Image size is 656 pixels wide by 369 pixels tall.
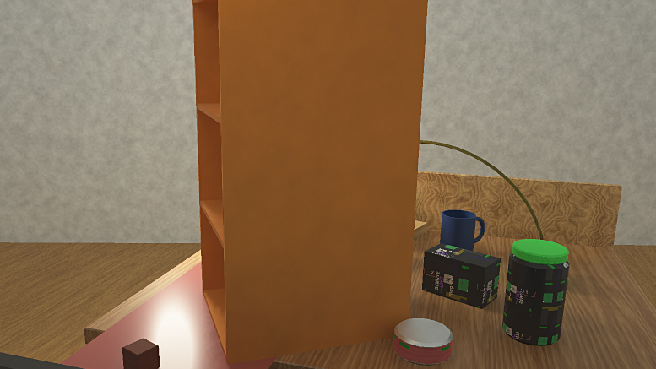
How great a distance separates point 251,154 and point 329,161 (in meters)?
0.11

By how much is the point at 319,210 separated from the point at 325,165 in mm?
65

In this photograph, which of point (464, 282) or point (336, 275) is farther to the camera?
point (464, 282)

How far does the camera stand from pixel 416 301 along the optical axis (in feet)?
3.26

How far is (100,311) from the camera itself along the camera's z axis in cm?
258.3

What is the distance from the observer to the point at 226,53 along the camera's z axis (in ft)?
2.23

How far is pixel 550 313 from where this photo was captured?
82.9 cm

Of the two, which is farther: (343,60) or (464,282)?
(464,282)

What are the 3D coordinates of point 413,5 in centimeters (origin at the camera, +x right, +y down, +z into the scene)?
(11.6, -24.3, 75.2)

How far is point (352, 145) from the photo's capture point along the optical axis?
76.5 cm

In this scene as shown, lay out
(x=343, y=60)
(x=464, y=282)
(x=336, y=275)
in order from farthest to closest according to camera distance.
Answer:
1. (x=464, y=282)
2. (x=336, y=275)
3. (x=343, y=60)

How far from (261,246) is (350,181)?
0.15m

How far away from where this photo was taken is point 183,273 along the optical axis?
1.09 m

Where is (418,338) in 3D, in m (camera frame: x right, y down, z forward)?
(0.129, 0.220, 0.789)

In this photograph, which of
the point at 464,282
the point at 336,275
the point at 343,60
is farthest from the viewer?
the point at 464,282

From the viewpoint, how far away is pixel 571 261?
1.22 metres

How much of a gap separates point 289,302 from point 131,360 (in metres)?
0.23

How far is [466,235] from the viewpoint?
1.21 metres

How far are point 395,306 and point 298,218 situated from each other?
0.726 ft

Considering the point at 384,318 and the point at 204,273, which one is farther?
the point at 204,273

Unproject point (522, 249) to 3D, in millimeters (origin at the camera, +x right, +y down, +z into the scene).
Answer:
(293, 98, 836)

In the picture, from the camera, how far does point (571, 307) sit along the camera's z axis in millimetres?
984

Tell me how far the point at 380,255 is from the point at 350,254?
0.158 feet
